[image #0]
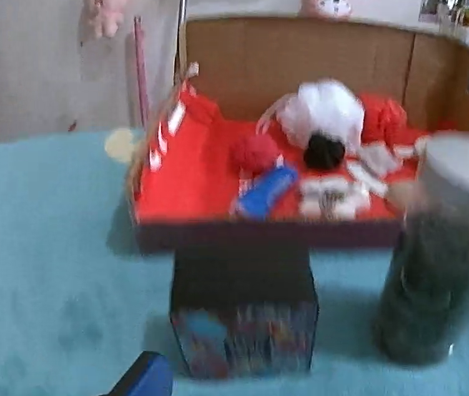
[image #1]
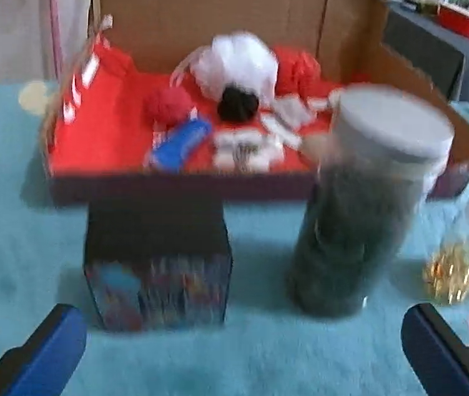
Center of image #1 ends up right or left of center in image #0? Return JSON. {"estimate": "right"}
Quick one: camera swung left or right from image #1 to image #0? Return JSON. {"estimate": "left"}
